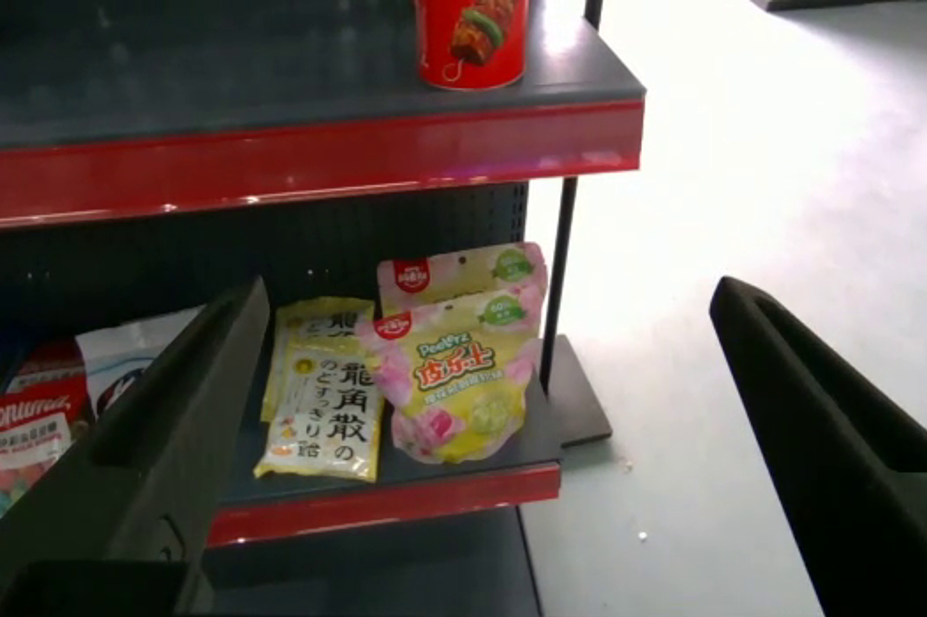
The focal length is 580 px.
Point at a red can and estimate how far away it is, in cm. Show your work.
Location: (469, 29)
Edges: (420, 44), (524, 44)
Span in the image = 524 - 420 = 104 px
Physical span ≈ 5.9 cm
Depth = focal length × physical span / span in the image = 580 × 5.9 / 104 = 32.9 cm
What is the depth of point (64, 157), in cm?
30.6
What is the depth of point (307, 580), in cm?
93.2
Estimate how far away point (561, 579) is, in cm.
103.7
